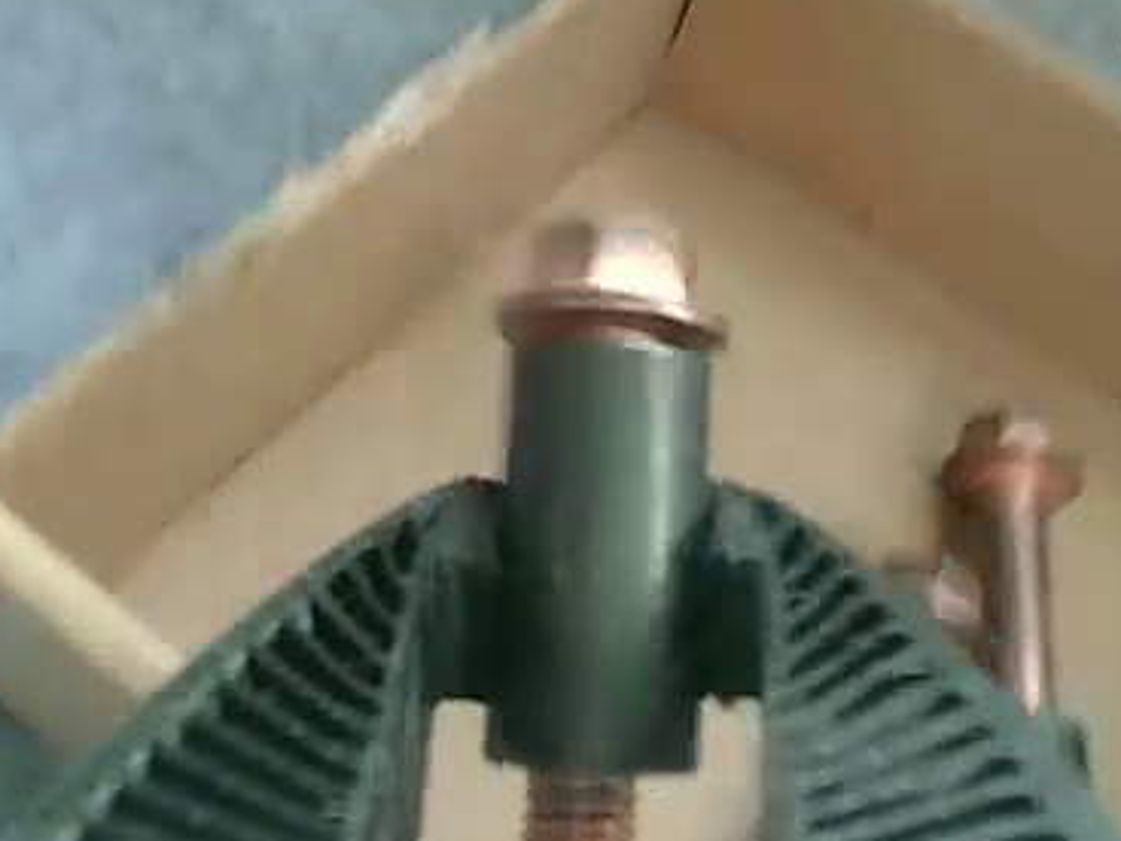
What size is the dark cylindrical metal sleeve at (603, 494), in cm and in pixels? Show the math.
Real span: about 3.5 cm
Edges: (590, 772), (612, 330)
Apparent span = sqrt((612 - 590)^2 + (772 - 330)^2) = 443 px
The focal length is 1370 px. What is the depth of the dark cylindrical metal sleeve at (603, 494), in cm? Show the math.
Depth = focal length * real span / apparent span = 1370 * 3.5 / 443 = 10.8 cm
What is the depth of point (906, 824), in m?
0.085
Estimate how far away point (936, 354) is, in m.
0.230
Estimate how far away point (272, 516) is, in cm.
18.5
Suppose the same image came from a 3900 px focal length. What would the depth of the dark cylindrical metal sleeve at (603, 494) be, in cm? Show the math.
Depth = focal length * real span / apparent span = 3900 * 3.5 / 443 = 30.8 cm
